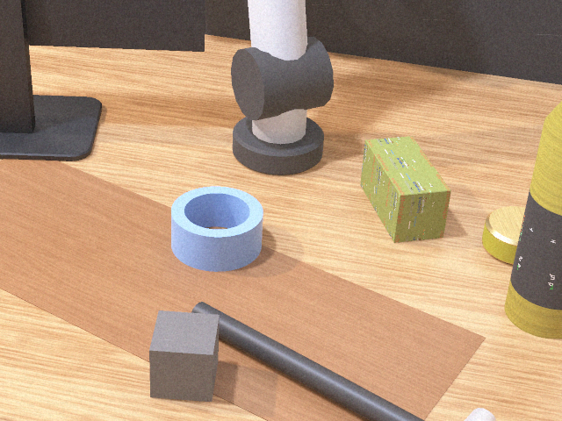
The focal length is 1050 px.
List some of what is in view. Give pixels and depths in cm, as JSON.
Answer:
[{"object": "block", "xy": [183, 356], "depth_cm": 98.7}]

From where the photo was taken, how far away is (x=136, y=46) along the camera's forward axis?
4.520 ft

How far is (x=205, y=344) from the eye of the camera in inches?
39.24

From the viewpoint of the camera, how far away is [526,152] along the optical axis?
1464mm

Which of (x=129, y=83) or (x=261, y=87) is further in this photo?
(x=129, y=83)

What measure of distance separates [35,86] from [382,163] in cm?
57.2

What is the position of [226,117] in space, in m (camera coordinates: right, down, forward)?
(-0.077, -0.133, 1.503)

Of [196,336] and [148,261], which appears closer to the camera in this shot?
[196,336]

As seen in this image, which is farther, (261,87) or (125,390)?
(261,87)

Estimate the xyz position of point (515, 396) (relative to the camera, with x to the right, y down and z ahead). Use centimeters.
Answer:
(23.4, 18.5, 104.8)

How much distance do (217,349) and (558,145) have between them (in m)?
0.388

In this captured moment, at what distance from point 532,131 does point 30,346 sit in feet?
2.638

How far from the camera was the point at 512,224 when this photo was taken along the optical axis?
1246mm

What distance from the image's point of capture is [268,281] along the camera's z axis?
1.184 metres

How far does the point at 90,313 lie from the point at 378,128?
560mm

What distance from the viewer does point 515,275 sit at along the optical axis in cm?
112.6

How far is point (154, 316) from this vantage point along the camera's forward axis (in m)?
1.122

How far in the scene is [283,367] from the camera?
1042mm
